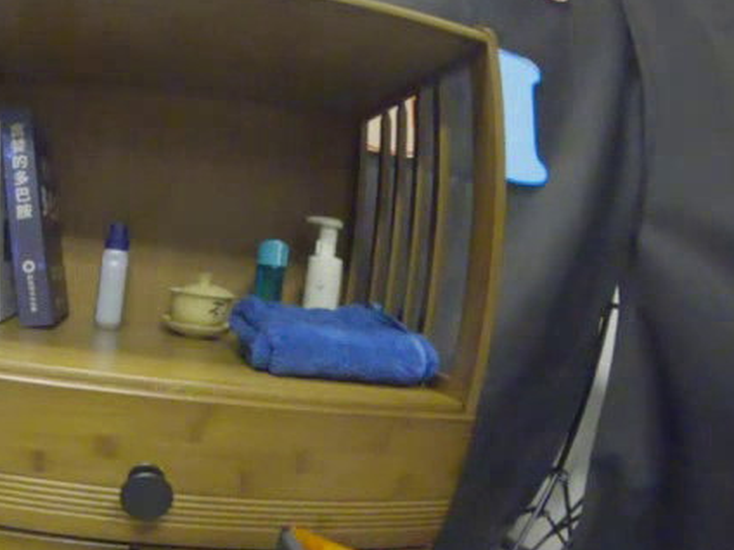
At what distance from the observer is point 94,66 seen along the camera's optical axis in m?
0.590

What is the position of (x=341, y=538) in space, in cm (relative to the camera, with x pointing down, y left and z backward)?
(24.9, 0.5, -43.2)

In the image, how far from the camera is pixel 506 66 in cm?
105.3

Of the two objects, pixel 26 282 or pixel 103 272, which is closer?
pixel 26 282

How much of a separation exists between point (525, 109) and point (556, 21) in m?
0.329

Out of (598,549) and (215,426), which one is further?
(598,549)

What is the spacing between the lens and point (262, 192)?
30.33 inches

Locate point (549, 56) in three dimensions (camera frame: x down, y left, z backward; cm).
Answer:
(-53.1, -44.5, -111.2)

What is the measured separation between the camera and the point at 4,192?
19.92 inches

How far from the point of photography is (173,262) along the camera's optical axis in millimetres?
719

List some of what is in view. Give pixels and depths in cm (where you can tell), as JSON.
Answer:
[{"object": "wooden counter", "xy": [26, 351]}, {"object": "bamboo-coloured wooden cabinet", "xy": [148, 414], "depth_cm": 37.0}, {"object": "saucer", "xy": [198, 331], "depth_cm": 63.2}, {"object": "white pump bottle", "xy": [322, 263], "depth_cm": 71.6}, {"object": "blue cap", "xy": [116, 237], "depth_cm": 61.9}, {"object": "folded blue towel", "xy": [333, 343], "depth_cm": 49.8}]

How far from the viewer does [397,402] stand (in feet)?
1.515

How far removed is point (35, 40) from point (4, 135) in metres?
0.131

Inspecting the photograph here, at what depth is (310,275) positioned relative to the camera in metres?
0.720

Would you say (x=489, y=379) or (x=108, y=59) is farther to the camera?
(x=489, y=379)

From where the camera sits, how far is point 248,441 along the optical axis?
15.70 inches

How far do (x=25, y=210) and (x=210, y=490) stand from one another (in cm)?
37.7

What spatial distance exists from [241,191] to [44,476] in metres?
0.522
